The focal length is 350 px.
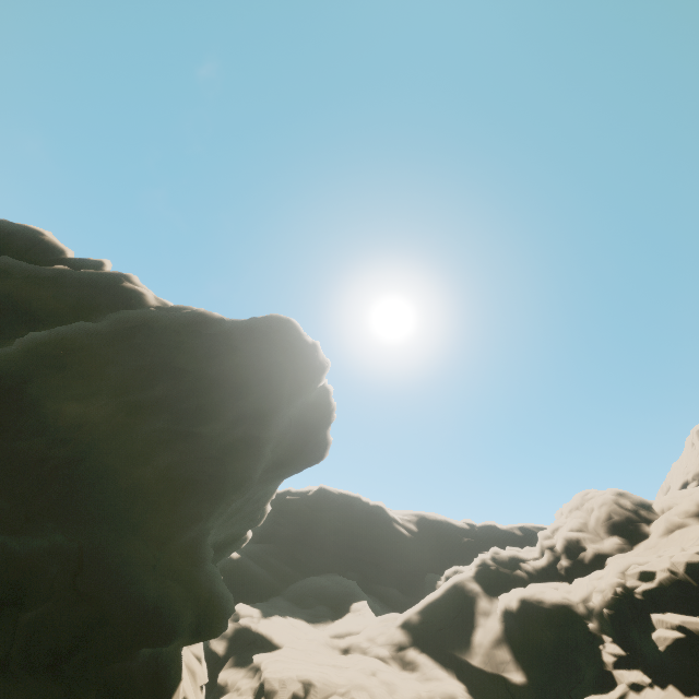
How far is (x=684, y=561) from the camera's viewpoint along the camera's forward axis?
18297 mm

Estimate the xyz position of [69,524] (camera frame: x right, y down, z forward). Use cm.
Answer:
(-998, 624, 1245)

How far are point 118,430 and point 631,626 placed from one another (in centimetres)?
2872

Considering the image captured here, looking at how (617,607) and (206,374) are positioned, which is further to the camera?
(617,607)

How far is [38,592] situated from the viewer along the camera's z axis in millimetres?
9898

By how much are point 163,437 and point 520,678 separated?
84.2 ft

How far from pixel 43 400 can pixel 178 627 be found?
10148 mm

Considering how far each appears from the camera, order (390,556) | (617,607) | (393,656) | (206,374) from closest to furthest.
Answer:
(206,374) → (617,607) → (393,656) → (390,556)

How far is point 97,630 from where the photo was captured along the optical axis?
34.0 ft

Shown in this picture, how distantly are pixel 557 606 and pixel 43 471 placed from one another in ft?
99.6

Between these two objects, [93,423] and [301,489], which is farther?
[301,489]

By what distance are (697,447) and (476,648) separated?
62224 mm

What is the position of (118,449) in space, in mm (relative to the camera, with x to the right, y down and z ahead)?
(-9811, 4244, 14844)

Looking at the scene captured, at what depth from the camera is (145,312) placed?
61.9ft

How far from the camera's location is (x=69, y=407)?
1467cm

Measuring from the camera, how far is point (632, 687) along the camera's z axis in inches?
685

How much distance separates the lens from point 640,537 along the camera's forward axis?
1046 inches

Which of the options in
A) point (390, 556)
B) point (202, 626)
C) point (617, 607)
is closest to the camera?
point (202, 626)

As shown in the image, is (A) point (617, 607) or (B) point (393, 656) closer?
(A) point (617, 607)

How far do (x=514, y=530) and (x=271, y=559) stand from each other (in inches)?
1734

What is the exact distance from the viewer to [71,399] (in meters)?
14.6

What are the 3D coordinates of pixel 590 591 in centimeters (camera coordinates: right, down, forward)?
(1569, 1576, 2277)

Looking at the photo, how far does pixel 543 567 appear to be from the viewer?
100.0 ft
